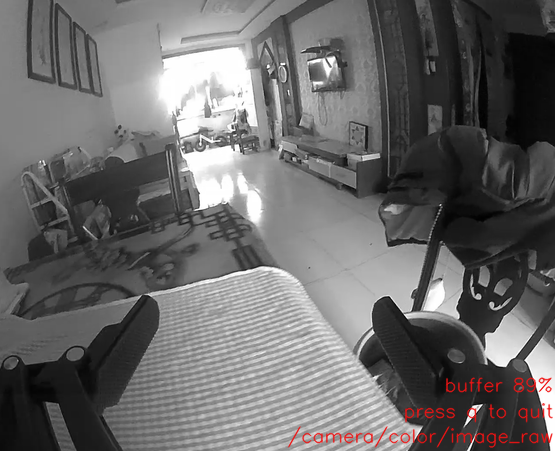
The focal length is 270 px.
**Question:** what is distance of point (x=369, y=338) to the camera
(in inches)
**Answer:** 15.8 in

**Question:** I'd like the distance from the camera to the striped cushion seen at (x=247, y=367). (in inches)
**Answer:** 11.7 in

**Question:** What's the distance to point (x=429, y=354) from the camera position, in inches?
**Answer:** 2.6 in

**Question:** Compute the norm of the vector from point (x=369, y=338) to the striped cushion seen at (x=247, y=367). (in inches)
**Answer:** 8.6 in

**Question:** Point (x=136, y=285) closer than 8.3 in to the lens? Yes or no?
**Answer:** no

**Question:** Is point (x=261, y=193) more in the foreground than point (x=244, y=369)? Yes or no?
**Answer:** no

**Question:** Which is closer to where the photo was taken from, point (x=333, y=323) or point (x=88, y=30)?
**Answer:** point (x=333, y=323)

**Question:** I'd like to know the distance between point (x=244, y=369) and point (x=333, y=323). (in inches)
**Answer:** 41.3 in

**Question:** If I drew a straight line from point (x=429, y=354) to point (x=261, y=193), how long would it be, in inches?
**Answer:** 115.4 in

